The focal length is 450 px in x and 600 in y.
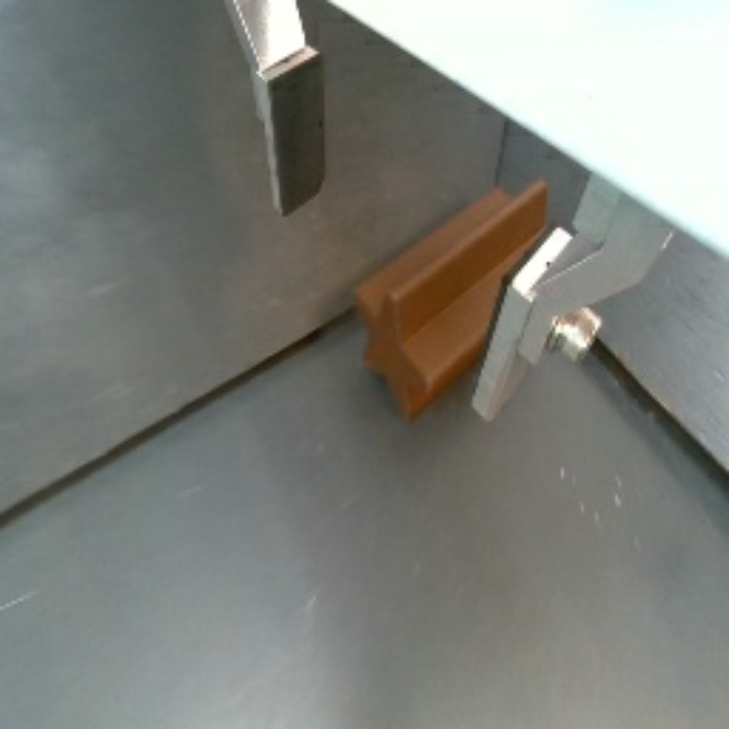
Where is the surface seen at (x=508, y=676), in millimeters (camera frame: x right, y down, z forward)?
(57, 86, 165)

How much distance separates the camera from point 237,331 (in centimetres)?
21.5

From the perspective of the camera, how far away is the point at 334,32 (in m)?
0.220

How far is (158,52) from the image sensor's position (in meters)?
0.190

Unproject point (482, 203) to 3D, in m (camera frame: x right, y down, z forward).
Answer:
(0.068, -0.066, 0.238)

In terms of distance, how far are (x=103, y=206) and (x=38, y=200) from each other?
0.077ft

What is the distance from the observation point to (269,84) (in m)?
0.132

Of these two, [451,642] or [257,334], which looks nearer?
[451,642]

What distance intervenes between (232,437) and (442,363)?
0.331 ft

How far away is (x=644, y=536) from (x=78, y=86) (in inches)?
10.87

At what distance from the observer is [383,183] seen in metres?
0.238

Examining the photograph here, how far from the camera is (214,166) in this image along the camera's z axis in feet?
0.668

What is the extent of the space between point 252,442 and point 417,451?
0.077 meters

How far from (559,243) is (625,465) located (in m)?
0.138

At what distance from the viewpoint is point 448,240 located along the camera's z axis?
221 millimetres

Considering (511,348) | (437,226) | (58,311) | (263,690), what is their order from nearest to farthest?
(511,348) → (263,690) → (58,311) → (437,226)

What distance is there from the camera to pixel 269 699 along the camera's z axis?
0.527 feet

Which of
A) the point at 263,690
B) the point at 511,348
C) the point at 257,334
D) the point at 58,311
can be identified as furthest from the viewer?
the point at 257,334

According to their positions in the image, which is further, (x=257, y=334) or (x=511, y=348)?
(x=257, y=334)

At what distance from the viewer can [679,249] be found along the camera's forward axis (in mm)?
211

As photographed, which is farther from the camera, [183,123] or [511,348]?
[183,123]

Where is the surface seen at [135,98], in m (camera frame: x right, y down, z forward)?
(-0.094, -0.086, 0.188)

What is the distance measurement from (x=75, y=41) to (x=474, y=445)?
0.213m
